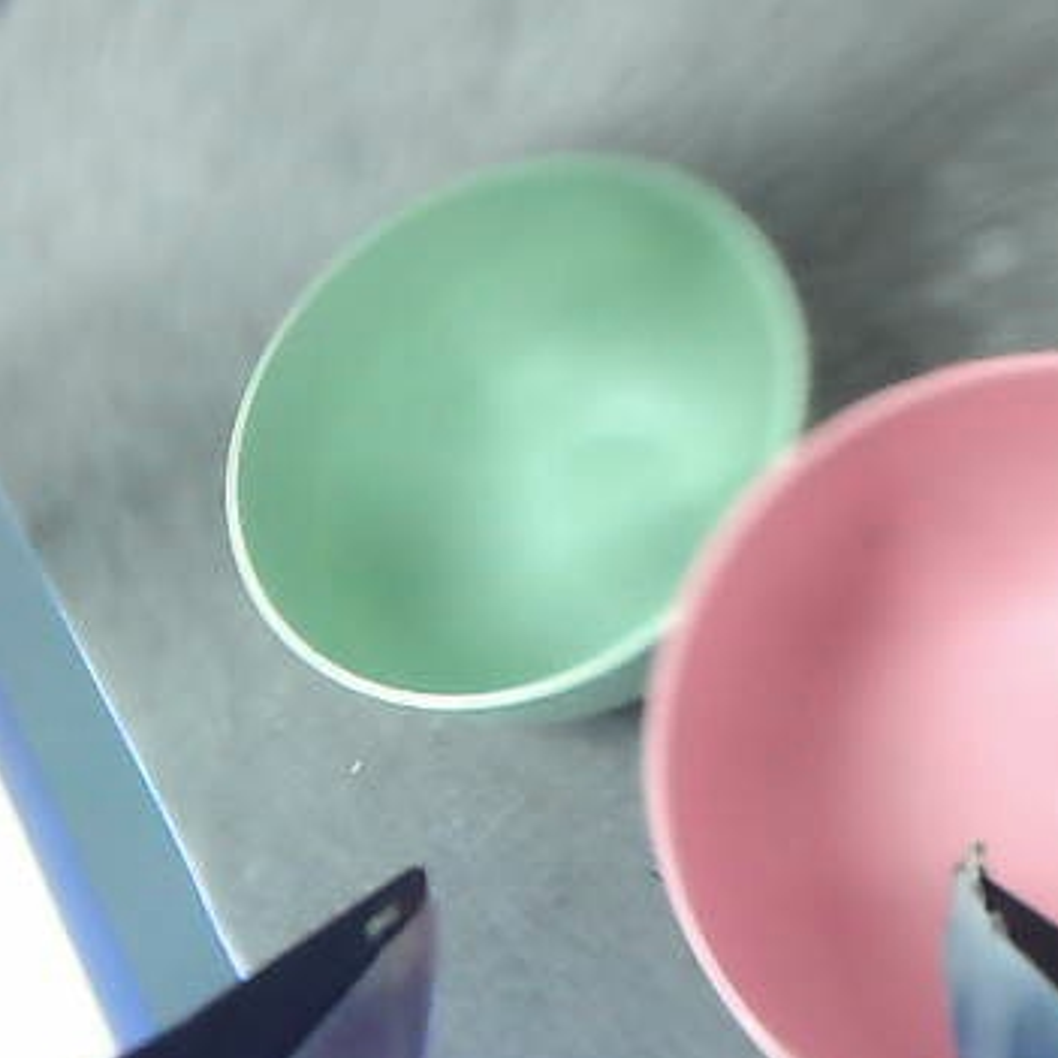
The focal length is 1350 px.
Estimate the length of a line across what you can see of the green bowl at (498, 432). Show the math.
Physical size ~ 15.2 cm
Opposite edges: (350, 686), (667, 170)
Apparent size = sqrt((667 - 350)**2 + (686 - 170)**2) = 606 px
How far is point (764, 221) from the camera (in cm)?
41.5
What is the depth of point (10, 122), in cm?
55.3
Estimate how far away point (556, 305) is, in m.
0.389
